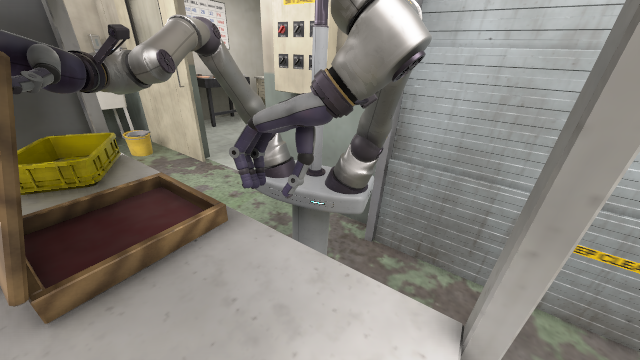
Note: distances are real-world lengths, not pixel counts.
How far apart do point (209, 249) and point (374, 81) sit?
31.4 cm

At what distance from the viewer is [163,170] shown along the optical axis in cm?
284.1

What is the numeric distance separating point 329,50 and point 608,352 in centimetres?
224.5

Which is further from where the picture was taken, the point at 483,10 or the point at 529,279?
the point at 483,10

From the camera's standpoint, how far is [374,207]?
5.745 ft

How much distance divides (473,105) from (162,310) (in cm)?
149.8

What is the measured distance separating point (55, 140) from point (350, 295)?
755mm

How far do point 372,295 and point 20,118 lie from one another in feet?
2.759

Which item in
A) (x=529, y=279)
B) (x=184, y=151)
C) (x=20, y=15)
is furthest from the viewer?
(x=184, y=151)

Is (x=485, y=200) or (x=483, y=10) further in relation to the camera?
(x=485, y=200)

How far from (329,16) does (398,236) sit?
60.33 inches

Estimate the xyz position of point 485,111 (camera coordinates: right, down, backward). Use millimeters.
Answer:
(849, -351, -1251)

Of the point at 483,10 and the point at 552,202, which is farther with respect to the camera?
the point at 483,10

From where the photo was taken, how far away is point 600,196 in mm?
149

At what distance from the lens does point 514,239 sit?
0.192 metres

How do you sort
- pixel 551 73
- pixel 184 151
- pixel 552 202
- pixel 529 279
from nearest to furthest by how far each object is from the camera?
pixel 552 202
pixel 529 279
pixel 551 73
pixel 184 151

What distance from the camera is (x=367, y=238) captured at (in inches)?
74.28

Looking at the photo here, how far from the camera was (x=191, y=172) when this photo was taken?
2826 millimetres

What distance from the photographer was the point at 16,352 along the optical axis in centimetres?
22.2

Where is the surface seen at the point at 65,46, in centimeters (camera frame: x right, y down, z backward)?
(-57.1, -30.0, -54.7)

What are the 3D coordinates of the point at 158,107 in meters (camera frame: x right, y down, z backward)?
(-2.126, -0.954, -3.210)

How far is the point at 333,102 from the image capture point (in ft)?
0.956

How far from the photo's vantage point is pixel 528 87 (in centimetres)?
113.0
